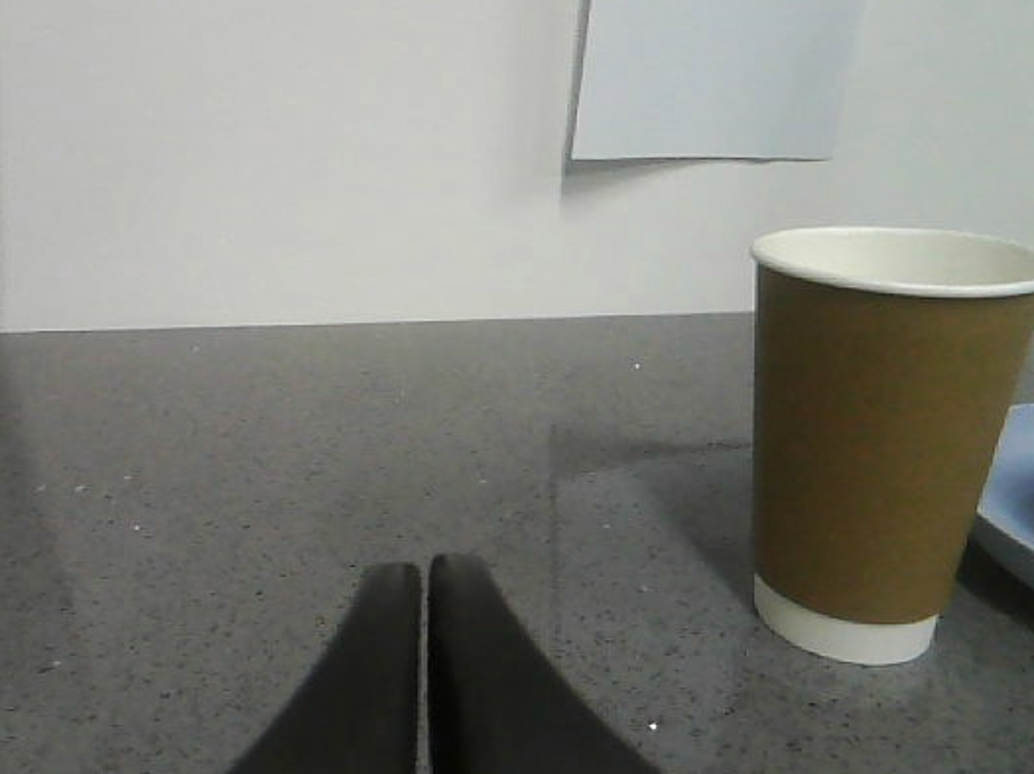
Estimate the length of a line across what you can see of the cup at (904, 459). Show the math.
True size: about 14.8 cm
Endpoints: (904, 229), (904, 660)
Size in the image = 660 - 229 = 431 px
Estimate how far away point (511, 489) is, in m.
0.444
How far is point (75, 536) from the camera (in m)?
0.398
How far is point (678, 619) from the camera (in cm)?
34.5
